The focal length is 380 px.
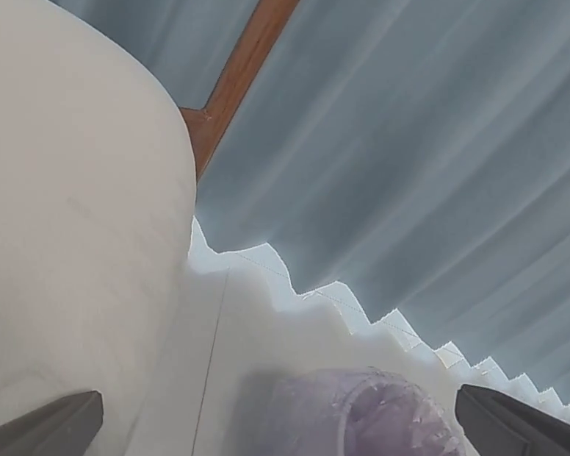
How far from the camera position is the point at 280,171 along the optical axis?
1.965 ft

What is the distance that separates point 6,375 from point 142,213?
0.291 ft

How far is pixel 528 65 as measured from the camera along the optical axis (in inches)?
18.39

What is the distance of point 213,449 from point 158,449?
85 millimetres

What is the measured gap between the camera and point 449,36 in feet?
1.754

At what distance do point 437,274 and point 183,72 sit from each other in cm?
61.9

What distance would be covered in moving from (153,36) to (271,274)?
1.747 ft

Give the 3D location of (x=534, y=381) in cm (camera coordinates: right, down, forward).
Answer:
(84.1, 52.3, 110.8)

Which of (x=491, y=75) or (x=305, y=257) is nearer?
(x=491, y=75)

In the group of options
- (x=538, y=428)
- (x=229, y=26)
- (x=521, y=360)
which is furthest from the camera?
(x=521, y=360)

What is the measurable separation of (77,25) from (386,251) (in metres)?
0.727

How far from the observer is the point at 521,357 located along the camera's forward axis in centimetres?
101.4

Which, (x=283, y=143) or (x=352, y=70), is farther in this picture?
(x=283, y=143)

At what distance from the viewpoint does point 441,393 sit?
2.919ft

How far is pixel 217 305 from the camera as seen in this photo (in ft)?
2.285

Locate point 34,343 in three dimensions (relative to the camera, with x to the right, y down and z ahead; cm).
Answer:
(-7.1, 3.4, 9.5)

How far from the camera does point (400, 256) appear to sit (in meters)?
0.807

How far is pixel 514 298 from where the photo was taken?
0.791m

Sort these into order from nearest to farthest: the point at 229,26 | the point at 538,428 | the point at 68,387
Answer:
the point at 538,428 < the point at 68,387 < the point at 229,26

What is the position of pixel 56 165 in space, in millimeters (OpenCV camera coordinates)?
(-96, -26, 143)

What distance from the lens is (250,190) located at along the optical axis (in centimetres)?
63.7

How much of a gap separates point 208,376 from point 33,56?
1.753 feet

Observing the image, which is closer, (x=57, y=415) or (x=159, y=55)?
(x=57, y=415)
